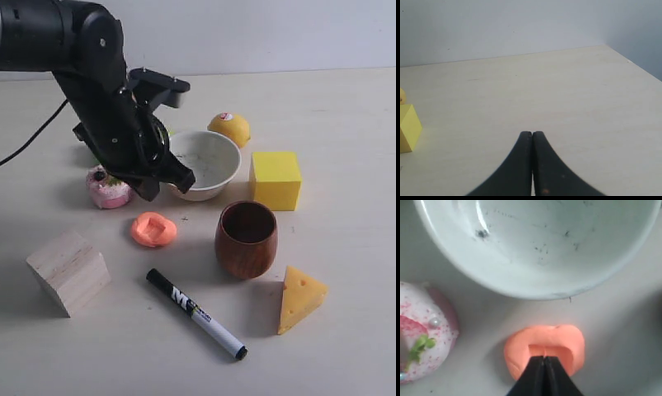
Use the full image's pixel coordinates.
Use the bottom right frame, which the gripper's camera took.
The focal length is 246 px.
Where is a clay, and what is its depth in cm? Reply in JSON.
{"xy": [516, 353], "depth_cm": 17.8}
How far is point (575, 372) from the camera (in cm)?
19.9
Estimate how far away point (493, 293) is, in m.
0.186
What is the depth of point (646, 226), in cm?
13.5
